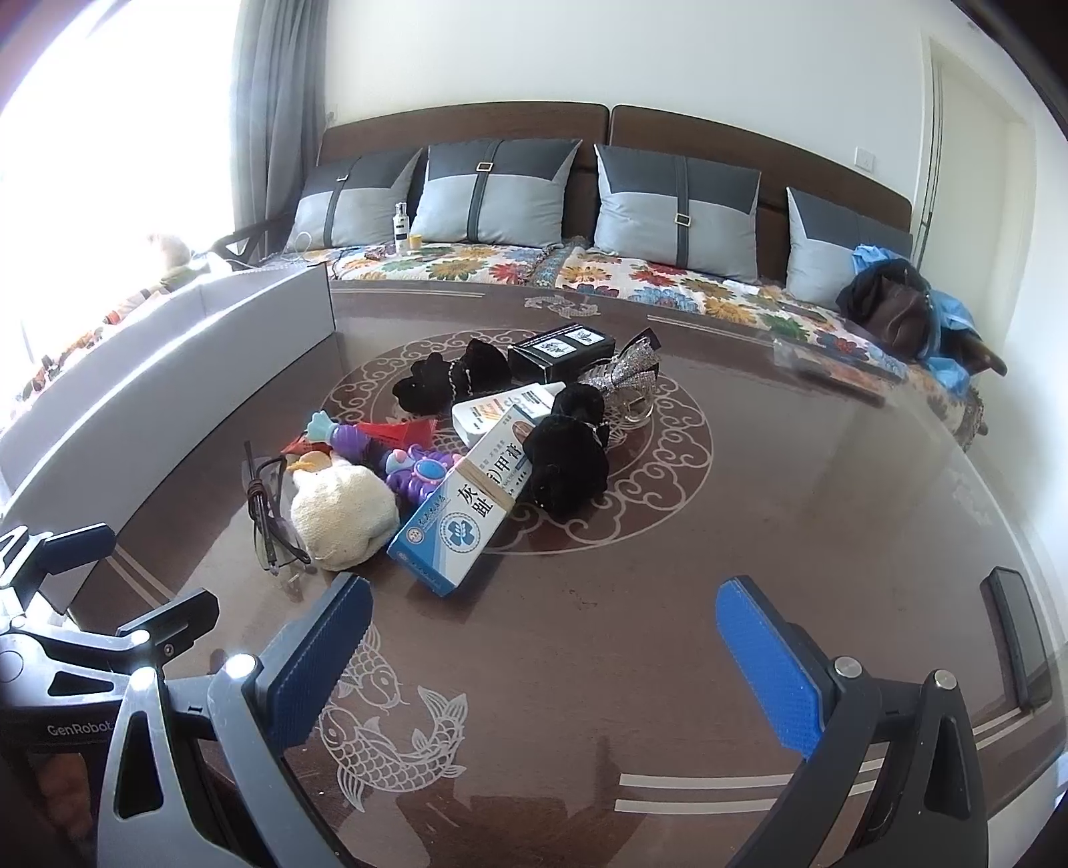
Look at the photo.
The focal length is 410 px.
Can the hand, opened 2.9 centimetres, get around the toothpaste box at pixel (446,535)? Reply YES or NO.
NO
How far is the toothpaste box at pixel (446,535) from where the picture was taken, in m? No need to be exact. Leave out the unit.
0.21
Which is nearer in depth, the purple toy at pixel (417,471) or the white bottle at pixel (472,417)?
purple toy
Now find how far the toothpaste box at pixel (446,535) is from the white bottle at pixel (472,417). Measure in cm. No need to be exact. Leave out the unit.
13
